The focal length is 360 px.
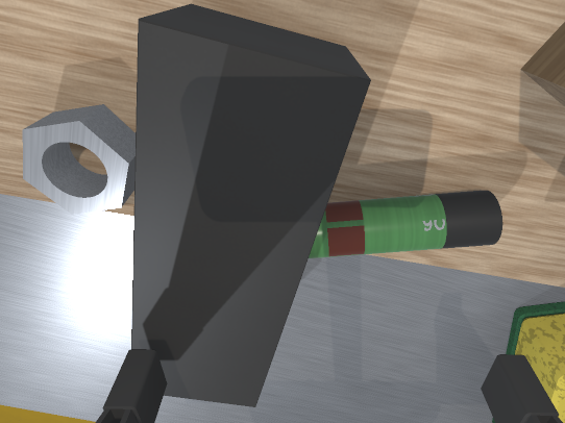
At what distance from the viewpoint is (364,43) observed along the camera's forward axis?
112 millimetres

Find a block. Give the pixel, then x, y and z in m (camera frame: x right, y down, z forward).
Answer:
(230, 189), at (-0.013, -0.006, 0.092)

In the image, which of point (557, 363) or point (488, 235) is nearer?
point (488, 235)

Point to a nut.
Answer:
[65,169]

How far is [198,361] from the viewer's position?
0.434 feet

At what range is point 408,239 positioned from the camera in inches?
5.08

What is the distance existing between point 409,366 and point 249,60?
7.69 inches

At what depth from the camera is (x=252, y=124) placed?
0.271 ft

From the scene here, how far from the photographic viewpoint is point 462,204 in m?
0.128

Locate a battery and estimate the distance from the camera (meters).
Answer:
[409,224], 0.128 meters

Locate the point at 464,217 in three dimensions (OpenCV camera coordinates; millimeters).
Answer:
(65, 2, 126)

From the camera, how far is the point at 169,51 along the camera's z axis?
0.074 meters

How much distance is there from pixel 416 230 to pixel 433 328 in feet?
0.288

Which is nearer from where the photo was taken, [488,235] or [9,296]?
[488,235]

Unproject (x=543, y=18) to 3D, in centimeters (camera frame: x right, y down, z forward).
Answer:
(8.1, -6.0, 10.7)

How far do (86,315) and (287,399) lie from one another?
4.99 inches

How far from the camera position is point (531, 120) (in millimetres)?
125

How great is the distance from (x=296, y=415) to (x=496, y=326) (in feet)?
0.442

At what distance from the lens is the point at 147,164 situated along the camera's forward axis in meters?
0.089

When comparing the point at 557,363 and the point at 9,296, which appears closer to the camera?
the point at 557,363
